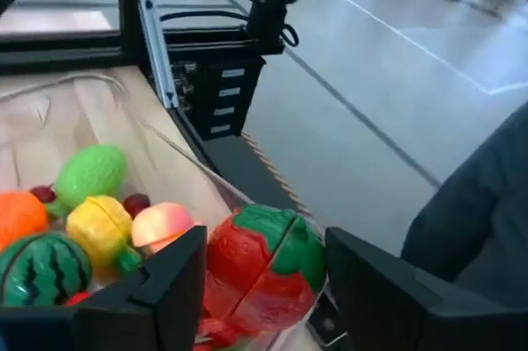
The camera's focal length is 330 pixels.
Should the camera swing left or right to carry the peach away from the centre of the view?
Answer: Right.
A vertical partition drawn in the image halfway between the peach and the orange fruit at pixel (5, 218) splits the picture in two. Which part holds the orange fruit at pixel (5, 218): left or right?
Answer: Left.
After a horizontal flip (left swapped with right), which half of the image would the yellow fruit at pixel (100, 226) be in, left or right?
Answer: Right.
